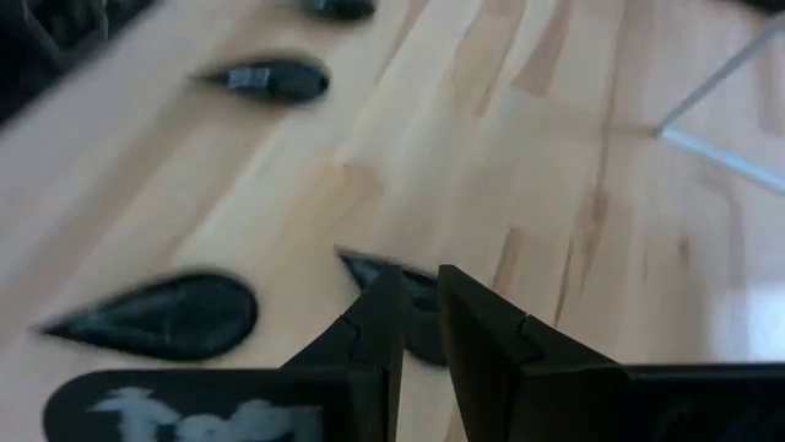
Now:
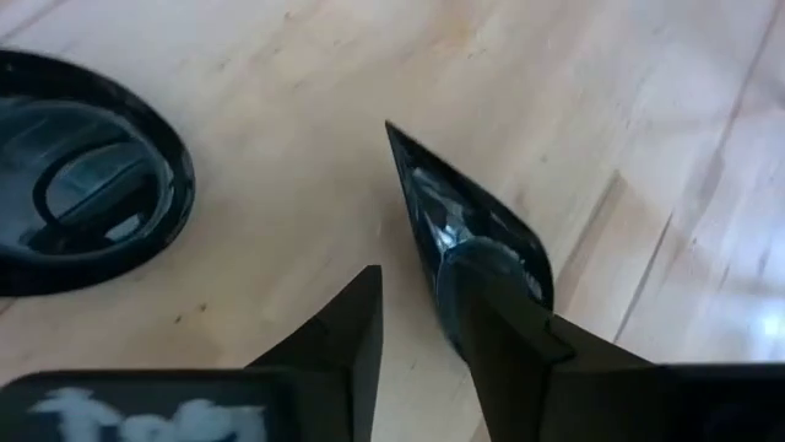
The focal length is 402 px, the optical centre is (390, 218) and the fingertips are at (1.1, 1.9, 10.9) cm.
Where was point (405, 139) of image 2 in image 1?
[355, 260]
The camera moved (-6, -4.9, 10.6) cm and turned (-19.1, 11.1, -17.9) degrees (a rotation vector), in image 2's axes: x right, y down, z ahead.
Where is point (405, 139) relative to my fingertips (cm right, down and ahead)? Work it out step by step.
Match in image 1: (355, 260)
Lens distortion: small
Without the rotation = (355, 260) rotated by (19.1, -11.1, 17.9) degrees = (282, 98)
Disparity in x = 282 − 405 = -123 px
Pixels from centre = 282 − 390 = -108 px
Depth = (focal length × move right − pixels from centre × move ahead) ÷ disparity = (402 × (-6) − (-108) × 10.6) ÷ (-123) = (-2412 − (-1144.8)) ÷ (-123) = -1267.2 ÷ (-123) = 10.3 cm
Right of the camera = (x − centre x) × depth ÷ focal length = (405 − 390) × 10.3 ÷ 402 = 0.4 cm
Down from the camera = (y − centre y) × depth ÷ focal length = (139 − 218) × 10.3 ÷ 402 = -2.0 cm
From the fingertips = (right, down, depth) − fingertips = (0.4, -2.0, 10.3) − (1.1, 1.9, 10.9) = (-0.7, -3.9, -0.6) cm
Between the fingers? no
